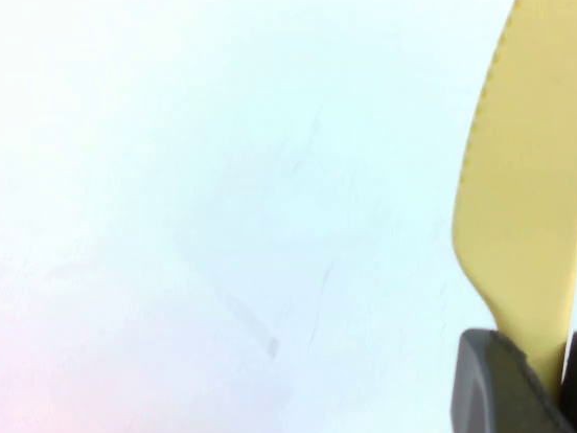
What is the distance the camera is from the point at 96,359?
0.351 m

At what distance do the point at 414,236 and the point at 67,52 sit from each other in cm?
30.9

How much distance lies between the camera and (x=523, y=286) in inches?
4.64

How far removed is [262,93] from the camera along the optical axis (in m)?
0.364

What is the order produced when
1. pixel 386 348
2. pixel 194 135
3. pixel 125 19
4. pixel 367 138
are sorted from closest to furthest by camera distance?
1. pixel 125 19
2. pixel 194 135
3. pixel 367 138
4. pixel 386 348

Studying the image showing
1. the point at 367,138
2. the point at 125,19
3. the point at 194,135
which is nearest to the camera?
the point at 125,19

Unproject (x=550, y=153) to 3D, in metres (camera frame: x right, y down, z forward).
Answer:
(0.046, -0.011, 0.112)

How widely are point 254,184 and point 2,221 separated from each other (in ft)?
0.473

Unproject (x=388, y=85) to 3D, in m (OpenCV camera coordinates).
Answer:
(0.067, -0.088, 0.425)

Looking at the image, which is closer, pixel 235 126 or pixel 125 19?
pixel 125 19

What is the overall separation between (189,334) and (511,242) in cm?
29.9

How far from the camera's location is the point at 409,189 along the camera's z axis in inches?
18.95

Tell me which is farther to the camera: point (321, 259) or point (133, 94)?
point (321, 259)

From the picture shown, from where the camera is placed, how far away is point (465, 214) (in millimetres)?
117

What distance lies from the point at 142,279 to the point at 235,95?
0.379 feet

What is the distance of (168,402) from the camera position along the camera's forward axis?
1.298 ft

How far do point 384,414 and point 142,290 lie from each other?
0.983 ft

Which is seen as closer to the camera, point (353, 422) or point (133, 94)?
point (133, 94)

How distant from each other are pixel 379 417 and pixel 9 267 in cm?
37.0

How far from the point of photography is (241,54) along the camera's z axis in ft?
1.134

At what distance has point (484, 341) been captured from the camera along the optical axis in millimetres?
105

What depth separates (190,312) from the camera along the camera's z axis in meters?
0.384

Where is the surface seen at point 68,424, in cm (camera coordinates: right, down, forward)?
(-12.2, 11.5, 35.2)
